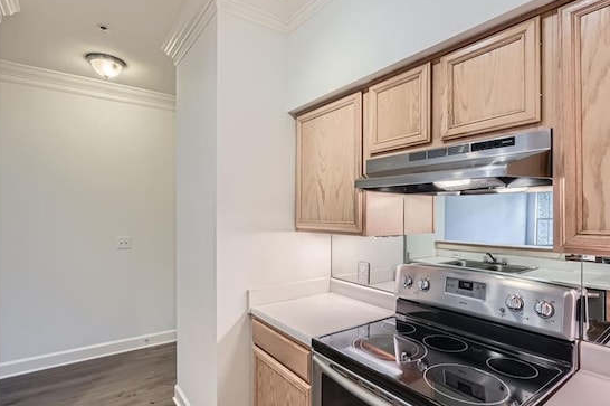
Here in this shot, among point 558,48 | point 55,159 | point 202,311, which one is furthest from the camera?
point 55,159

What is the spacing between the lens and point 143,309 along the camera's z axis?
3610 millimetres

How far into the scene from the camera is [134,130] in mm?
3575

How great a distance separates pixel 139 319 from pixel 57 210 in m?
1.33

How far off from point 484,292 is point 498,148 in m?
0.63

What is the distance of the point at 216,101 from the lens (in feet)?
6.36

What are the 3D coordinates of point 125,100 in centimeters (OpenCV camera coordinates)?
(-182, -104, 351)

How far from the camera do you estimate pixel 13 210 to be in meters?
3.00

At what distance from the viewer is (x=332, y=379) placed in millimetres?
1370

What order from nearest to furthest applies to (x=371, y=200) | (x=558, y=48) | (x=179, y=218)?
(x=558, y=48)
(x=371, y=200)
(x=179, y=218)

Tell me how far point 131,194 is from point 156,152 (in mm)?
515

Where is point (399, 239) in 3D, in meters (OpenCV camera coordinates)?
(0.53, 0.21, 1.91)

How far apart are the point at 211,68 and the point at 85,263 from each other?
8.08 ft

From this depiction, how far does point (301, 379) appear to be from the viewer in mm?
1579

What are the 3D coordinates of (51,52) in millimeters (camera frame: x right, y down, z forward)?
(-1981, -1180, 2712)

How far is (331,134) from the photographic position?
75.9 inches

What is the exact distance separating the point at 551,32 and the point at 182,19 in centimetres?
205

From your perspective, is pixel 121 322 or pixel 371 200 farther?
pixel 121 322

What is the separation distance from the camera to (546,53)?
3.59ft

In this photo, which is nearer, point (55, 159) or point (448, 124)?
point (448, 124)

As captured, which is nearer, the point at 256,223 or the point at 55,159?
the point at 256,223

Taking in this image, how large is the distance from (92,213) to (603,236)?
3767 millimetres

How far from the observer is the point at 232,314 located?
1959mm
